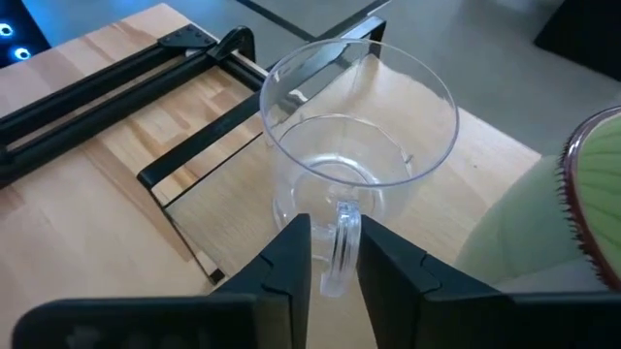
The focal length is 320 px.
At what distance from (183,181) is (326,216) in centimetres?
8.4

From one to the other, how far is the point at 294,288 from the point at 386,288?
0.028m

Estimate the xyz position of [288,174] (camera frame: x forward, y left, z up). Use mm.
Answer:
(189, 12, 0)

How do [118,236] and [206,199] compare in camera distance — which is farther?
[118,236]

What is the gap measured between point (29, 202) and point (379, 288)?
1.296 feet

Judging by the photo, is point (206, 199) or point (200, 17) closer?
point (206, 199)

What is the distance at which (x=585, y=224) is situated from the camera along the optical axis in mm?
76

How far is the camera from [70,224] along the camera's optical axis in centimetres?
31.6

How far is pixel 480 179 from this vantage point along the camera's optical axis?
20.0cm

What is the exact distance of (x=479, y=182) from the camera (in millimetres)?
199

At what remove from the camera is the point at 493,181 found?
0.656ft

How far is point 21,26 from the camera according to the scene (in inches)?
55.75

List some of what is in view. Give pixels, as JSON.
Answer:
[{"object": "small clear glass cup", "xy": [359, 166]}]

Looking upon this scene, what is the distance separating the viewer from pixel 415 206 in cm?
18.7

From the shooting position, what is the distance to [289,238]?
8.3 cm

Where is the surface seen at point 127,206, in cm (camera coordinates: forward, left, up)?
(33.2, 19.2, -3.5)

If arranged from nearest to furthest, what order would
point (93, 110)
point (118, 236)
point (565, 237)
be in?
point (565, 237) → point (118, 236) → point (93, 110)

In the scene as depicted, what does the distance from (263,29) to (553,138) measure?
5.769ft
